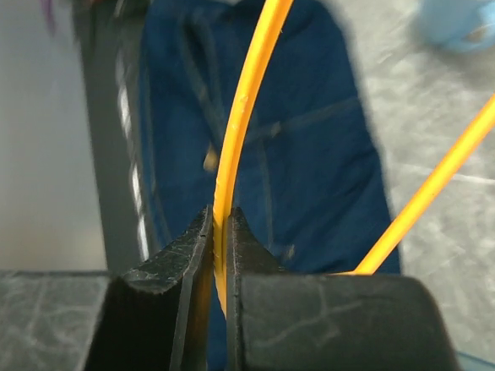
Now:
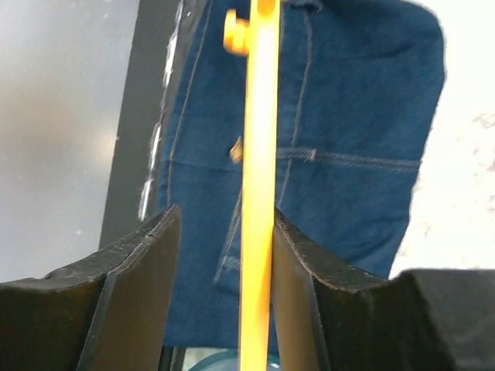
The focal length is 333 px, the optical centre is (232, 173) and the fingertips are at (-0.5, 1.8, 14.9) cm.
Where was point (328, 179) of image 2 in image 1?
[298, 142]
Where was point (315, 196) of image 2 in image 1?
[294, 162]
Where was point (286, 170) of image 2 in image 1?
[262, 150]
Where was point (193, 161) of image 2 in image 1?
[176, 181]
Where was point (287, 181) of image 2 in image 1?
[266, 159]
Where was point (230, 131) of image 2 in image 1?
[199, 142]
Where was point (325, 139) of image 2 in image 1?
[281, 110]
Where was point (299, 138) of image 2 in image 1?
[260, 118]
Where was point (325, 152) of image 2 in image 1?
[287, 120]
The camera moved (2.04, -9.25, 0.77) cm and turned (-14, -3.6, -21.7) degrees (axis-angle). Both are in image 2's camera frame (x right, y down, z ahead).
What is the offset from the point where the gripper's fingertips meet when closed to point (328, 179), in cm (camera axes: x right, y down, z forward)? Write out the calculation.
Match in image 1: (298, 142)
Lens distortion: small
Corrected for the turn = (298, 142) rotated by (14, 3.6, 21.7) degrees = (346, 90)
Parallax in y = 90 - 179 = -89 px
Pixels from centre = 90 - 173 = -83 px
Depth = (focal length × move down - pixels from centre × move ahead) / parallax = (333 × (-9.25) - (-83) × 0.77) / (-89) = (-3080.25 - (-63.91)) / (-89) = -3016.34 / (-89) = 33.9 cm
Right of the camera = (x - centre x) × depth / focal length = (328 - 232) × 33.9 / 333 = 9.8 cm
Down from the camera = (y - centre y) × depth / focal length = (179 - 173) × 33.9 / 333 = 0.6 cm
From the fingertips = (right, down, depth) - fingertips = (9.8, 0.6, 33.9) - (-0.5, 1.8, 14.9) = (10.3, -1.2, 19.0) cm
Would the fingertips close on that exact spot? no
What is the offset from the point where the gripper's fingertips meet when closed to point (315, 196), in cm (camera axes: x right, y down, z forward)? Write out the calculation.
Match in image 1: (294, 162)
Lens distortion: small
Corrected for the turn = (294, 162) rotated by (14, 3.6, 21.7) degrees = (333, 109)
Parallax in y = 109 - 196 = -87 px
Pixels from centre = 109 - 173 = -64 px
Depth = (focal length × move down - pixels from centre × move ahead) / parallax = (333 × (-9.25) - (-64) × 0.77) / (-87) = (-3080.25 - (-49.28)) / (-87) = -3030.97 / (-87) = 34.8 cm
Right of the camera = (x - centre x) × depth / focal length = (315 - 232) × 34.8 / 333 = 8.7 cm
Down from the camera = (y - centre y) × depth / focal length = (196 - 173) × 34.8 / 333 = 2.4 cm
From the fingertips = (right, down, depth) - fingertips = (8.7, 2.4, 34.8) - (-0.5, 1.8, 14.9) = (9.2, 0.6, 19.9) cm
Would the fingertips close on that exact spot? no
